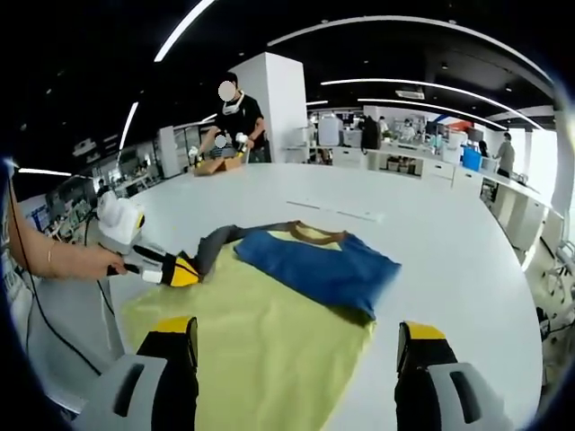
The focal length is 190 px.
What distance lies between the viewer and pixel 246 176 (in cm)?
102.3

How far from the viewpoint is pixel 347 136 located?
2.141 m

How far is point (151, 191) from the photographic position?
1191 mm

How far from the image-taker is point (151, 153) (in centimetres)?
430.2

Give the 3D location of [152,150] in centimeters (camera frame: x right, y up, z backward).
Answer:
(-447.0, 258.3, -428.5)

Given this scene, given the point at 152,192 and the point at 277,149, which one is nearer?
the point at 152,192

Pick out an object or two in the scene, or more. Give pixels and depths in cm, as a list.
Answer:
- yellow-green template (269, 350): 19.2 cm

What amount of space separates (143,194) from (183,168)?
4.975m

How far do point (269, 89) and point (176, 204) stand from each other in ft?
8.493

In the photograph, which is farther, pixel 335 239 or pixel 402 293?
pixel 335 239

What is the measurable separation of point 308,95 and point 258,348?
650.4 cm

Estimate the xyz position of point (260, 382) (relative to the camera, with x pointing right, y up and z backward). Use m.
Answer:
(-0.037, -0.159, -0.153)

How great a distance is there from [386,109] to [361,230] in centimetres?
631.6

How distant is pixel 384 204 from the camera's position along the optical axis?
54.2 cm

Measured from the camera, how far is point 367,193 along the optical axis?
63.0 centimetres

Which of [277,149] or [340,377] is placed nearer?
[340,377]

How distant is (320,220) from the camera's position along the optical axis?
0.480 metres

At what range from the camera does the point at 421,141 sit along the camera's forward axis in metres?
4.149
